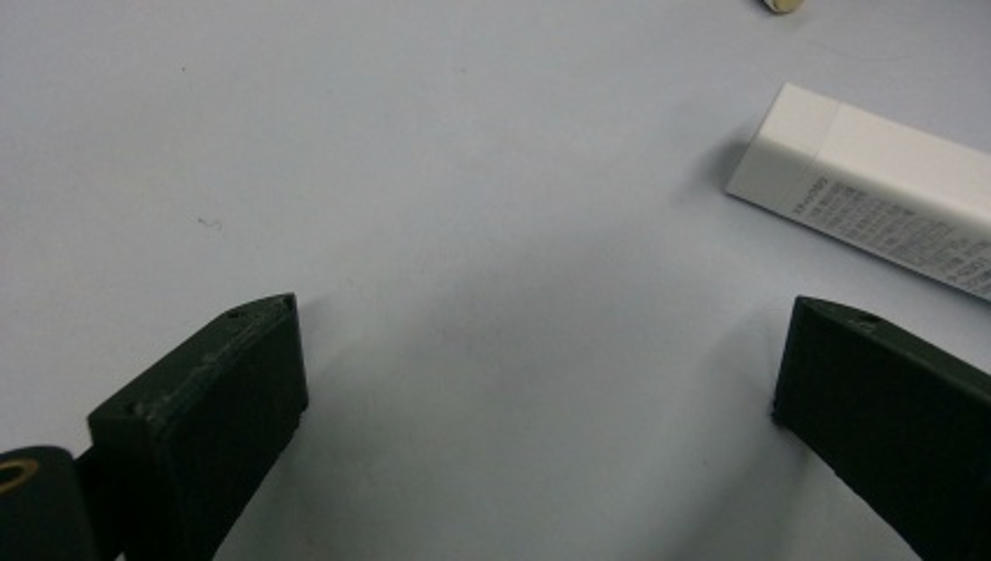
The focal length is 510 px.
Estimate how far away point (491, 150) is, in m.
0.126
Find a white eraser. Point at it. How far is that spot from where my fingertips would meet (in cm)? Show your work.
Where the fingertips would meet: at (538, 314), depth ≈ 11.4 cm
White eraser: at (877, 199), depth ≈ 9.9 cm
Forward = object depth - fingertip depth = 9.9 - 11.4 = -1.5 cm
Right of the fingertips ≈ 6.5 cm
Down from the fingertips ≈ -2.3 cm
Straight-line distance = √(forward² + right² + down²) = √((-1.5)² + 6.5² + (-2.3)²) = 7.1 cm
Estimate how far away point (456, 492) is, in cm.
9.3
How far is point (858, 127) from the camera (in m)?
0.102
